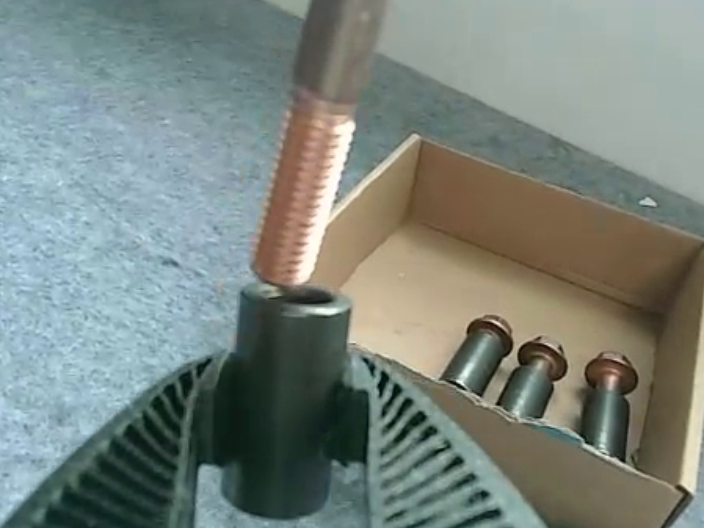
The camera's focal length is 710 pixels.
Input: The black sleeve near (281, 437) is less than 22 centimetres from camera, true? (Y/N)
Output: Y.
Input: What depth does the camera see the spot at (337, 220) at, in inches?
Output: 11.8 inches.
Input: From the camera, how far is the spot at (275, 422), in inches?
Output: 4.4 inches.
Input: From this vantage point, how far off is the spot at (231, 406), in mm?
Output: 114 millimetres.
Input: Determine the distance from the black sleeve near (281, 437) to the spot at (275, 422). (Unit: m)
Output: 0.003 metres.
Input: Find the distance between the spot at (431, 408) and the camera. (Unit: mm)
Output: 107 millimetres.
